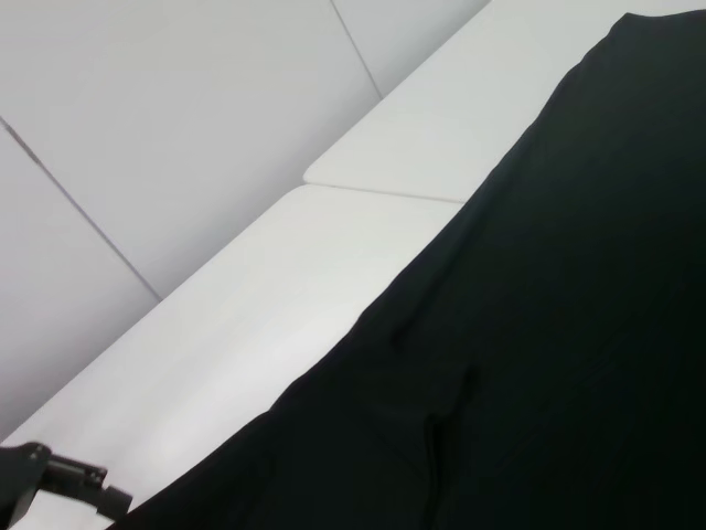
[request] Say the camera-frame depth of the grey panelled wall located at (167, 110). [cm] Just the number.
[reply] 73.8
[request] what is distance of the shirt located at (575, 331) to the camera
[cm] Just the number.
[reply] 38.9
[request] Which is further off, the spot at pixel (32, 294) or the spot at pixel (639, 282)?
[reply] spot at pixel (32, 294)
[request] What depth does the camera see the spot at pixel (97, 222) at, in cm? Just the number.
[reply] 72.7
